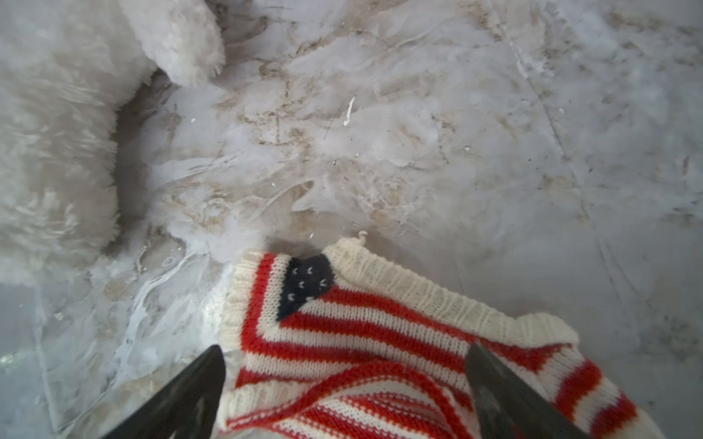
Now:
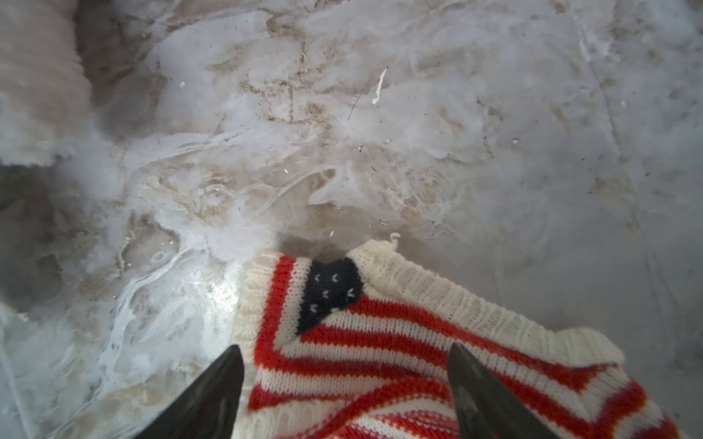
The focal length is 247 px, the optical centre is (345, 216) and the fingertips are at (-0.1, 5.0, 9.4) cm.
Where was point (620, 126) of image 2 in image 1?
[560, 130]
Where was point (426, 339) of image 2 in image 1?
[392, 325]
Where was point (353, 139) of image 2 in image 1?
[328, 154]
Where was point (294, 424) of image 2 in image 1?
[271, 400]
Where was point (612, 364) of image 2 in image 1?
[565, 344]
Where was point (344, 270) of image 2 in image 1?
[318, 264]
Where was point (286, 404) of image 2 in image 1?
[265, 383]
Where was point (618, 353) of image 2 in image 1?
[572, 334]
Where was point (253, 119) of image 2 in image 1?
[247, 144]
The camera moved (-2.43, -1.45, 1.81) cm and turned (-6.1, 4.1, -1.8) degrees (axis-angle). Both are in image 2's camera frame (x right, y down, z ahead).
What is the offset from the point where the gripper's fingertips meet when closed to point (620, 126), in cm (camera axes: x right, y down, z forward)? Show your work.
Same point in image 1: (560, 130)
Lens distortion: small
With the camera's turn undone = (560, 130) rotated by (6.1, -4.1, 1.8) degrees = (541, 112)
Shift in x = 541 − 620 = -79 px
Pixels from centre = 541 − 345 = 196 px
Depth = (focal length × move right − pixels from centre × move ahead) / shift = (247 × (-2.43) − 196 × 1.81) / (-79) = (-600.21 − 354.76) / (-79) = -954.97 / (-79) = 12.1 cm
Right of the camera ≈ 13.4 cm
Down from the camera ≈ -4.2 cm
From the fingertips = (right, down, depth) − fingertips = (13.4, -4.2, 12.1) − (-0.1, 5.0, 9.4) = (13.5, -9.2, 2.7) cm
Is that point where the fingertips would close? no
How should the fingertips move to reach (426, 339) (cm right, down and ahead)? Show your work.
Same point in image 1: (392, 325)
Lens distortion: small
With the camera's turn undone = (392, 325) rotated by (6.1, -4.1, 1.8) degrees = (370, 295)
Shift in x = 370 − 426 = -56 px
Pixels from centre = 370 − 345 = 25 px
Depth = (focal length × move right − pixels from centre × move ahead) / shift = (247 × (-2.43) − 25 × 1.81) / (-56) = (-600.21 − 45.25) / (-56) = -645.46 / (-56) = 11.5 cm
Right of the camera ≈ 3.7 cm
Down from the camera ≈ 5.3 cm
From the fingertips = (right, down, depth) − fingertips = (3.7, 5.3, 11.5) − (-0.1, 5.0, 9.4) = (3.8, 0.3, 2.1) cm
Is that point where the fingertips would close? no
